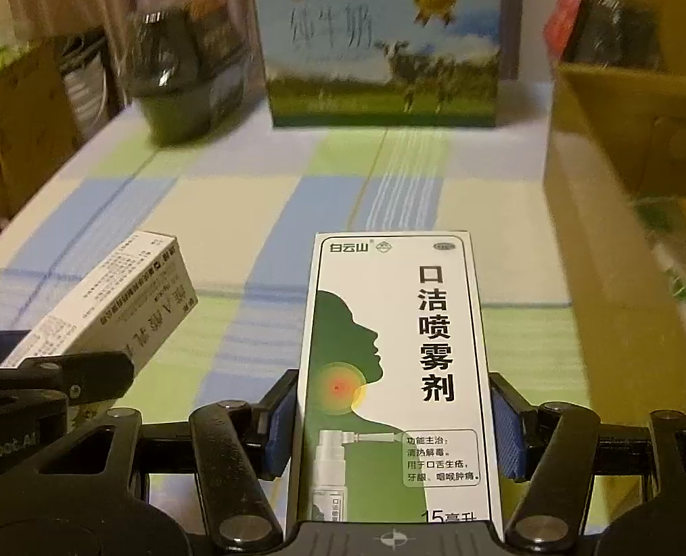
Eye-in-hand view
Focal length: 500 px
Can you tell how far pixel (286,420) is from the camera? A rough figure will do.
118 mm
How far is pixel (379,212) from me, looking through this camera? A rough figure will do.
466 mm
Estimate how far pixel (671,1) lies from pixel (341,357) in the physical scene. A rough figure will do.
752 mm
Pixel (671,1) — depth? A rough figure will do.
541 mm
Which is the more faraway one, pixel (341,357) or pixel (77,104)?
Pixel (77,104)
